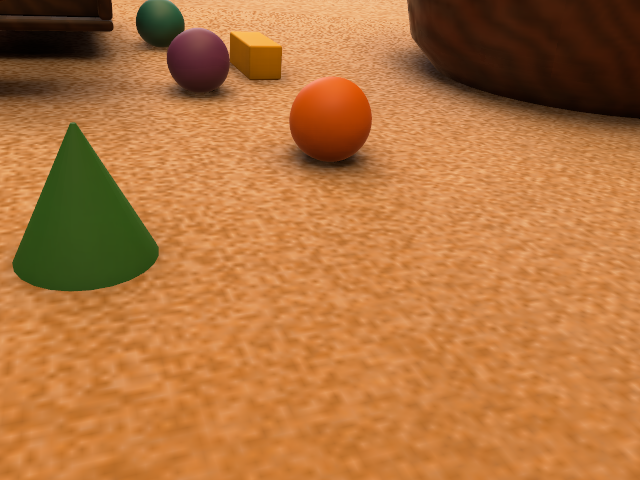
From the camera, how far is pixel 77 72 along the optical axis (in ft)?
1.71

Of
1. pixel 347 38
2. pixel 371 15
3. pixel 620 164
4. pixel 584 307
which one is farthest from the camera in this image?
pixel 371 15

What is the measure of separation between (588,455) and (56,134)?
1.109 ft

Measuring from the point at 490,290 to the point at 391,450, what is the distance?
0.330ft

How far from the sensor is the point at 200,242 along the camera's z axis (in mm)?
264

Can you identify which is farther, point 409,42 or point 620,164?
point 409,42

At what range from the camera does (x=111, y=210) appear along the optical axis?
0.23 meters

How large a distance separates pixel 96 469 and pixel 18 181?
0.663 ft

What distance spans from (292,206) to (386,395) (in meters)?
0.14

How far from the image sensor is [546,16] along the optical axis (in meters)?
0.47

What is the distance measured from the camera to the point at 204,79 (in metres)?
0.47

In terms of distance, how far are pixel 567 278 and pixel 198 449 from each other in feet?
0.57

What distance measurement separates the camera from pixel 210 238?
0.27 meters

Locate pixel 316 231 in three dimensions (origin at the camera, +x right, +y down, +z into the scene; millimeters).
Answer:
(-2, -4, 282)

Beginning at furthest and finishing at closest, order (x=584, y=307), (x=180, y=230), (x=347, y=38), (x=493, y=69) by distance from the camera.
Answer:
1. (x=347, y=38)
2. (x=493, y=69)
3. (x=180, y=230)
4. (x=584, y=307)

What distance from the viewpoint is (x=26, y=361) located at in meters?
0.19

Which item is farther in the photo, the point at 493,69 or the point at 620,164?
the point at 493,69

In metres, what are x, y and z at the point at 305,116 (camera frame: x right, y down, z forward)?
(-0.008, -0.070, 0.344)

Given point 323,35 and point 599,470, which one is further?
point 323,35

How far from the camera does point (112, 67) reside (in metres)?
0.55

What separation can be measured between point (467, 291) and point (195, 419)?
0.402 ft

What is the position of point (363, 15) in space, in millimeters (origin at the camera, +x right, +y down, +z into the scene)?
(72, -372, 1007)

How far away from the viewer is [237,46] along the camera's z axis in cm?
56.3
